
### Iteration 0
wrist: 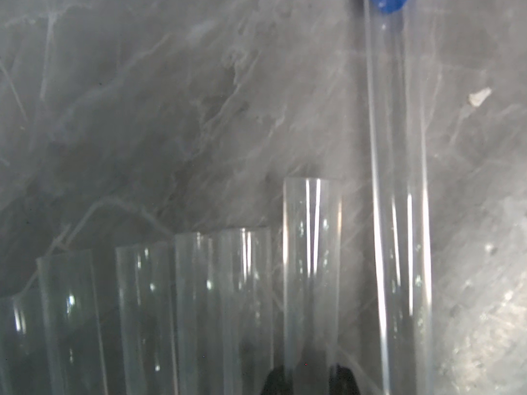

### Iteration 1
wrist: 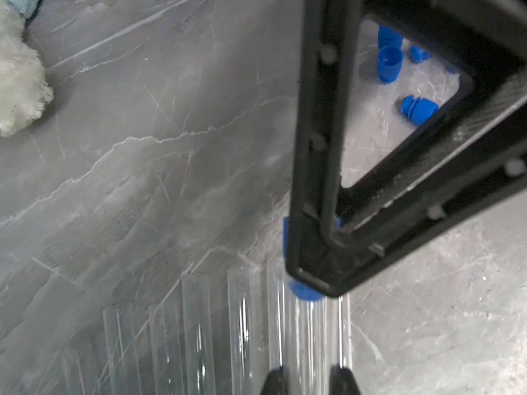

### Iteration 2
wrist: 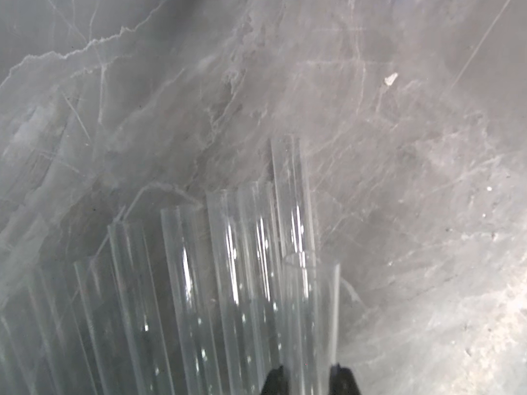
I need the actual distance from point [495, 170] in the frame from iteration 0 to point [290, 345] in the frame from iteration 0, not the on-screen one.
8.0cm
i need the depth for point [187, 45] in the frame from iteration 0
11.7cm
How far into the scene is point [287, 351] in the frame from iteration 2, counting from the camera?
14.9cm
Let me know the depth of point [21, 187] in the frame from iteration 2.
20.7cm
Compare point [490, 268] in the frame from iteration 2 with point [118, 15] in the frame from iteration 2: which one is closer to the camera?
point [490, 268] in the frame from iteration 2
